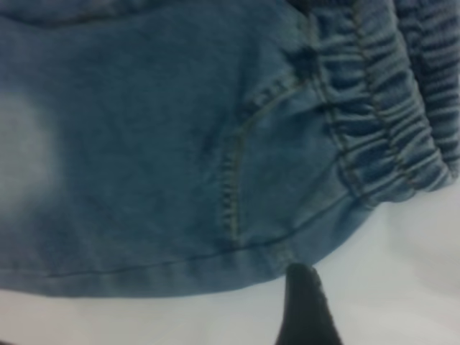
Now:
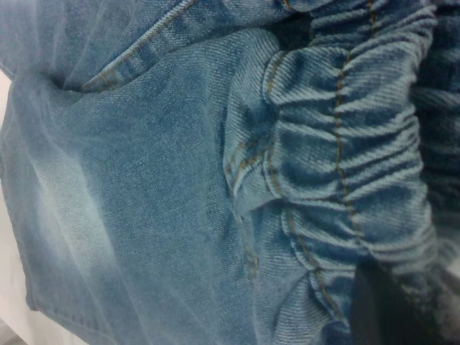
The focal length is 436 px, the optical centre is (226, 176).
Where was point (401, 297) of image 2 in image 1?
on the gripper
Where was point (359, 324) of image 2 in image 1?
on the gripper
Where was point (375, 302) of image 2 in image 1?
on the gripper
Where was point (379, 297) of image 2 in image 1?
on the gripper
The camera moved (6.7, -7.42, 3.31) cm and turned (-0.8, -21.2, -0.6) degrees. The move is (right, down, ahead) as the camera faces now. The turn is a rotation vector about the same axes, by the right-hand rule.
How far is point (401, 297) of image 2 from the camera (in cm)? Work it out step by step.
In image 1: it moves with the camera, so can't triangulate
Depth by eye: about 10.3 cm
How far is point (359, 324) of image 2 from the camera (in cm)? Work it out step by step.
In image 1: it moves with the camera, so can't triangulate
Depth by eye: about 10.5 cm
